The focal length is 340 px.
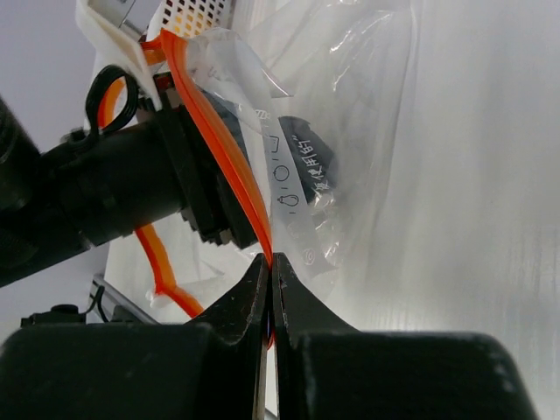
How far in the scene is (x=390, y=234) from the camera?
0.728 ft

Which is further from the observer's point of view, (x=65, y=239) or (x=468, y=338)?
(x=65, y=239)

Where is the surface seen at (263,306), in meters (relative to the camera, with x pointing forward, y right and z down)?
(0.090, -0.004, 0.024)

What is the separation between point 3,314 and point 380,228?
2.493 ft

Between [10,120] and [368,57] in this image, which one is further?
[368,57]

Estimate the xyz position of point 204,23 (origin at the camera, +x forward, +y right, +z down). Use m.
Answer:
(0.401, -0.089, -0.224)

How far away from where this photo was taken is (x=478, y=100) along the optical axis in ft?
0.630

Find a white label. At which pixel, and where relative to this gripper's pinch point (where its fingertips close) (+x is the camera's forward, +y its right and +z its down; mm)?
[292, 187], offset (49, 11, -35)

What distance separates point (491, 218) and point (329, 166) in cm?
12.4

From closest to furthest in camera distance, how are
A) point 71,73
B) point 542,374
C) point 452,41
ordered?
point 542,374, point 452,41, point 71,73

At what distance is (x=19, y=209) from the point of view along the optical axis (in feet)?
0.517

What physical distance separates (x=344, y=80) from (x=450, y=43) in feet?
0.272

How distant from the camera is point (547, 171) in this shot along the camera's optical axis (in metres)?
0.163

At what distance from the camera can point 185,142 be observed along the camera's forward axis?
0.572 ft

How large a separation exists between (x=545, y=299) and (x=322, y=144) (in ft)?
0.588

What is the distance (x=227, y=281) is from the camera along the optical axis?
1.185 ft

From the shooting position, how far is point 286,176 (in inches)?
7.72

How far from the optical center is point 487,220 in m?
0.180
